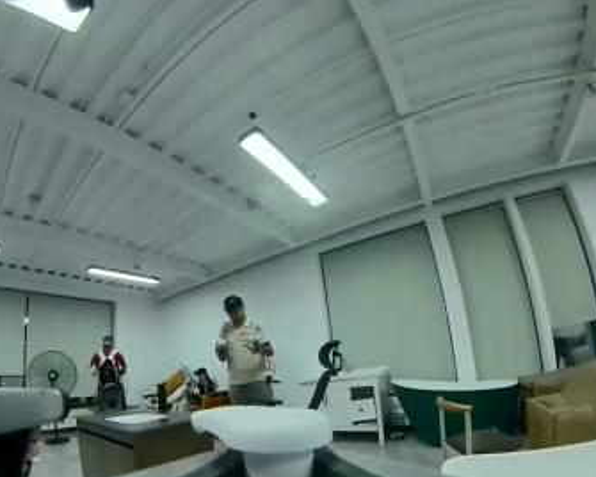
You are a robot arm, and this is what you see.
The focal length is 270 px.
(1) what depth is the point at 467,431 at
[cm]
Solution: 86.0cm
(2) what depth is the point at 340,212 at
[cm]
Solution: 326.4cm
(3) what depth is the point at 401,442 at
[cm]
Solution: 185.8cm
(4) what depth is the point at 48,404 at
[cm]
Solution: 11.3cm
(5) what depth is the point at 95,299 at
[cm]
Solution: 395.9cm
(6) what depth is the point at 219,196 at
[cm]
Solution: 246.0cm
